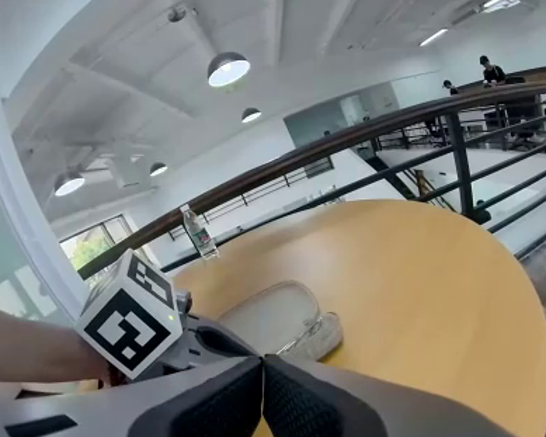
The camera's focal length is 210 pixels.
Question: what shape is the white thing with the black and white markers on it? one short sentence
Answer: It's a cube.

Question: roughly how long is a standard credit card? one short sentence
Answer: A standard credit card is about 8.6 cm long.

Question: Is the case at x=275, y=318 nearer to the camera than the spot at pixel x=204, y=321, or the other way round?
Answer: the spot at pixel x=204, y=321

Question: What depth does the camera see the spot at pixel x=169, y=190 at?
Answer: 240.0 inches

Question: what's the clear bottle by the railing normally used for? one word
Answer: Drinking

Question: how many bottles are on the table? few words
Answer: Just one bottle

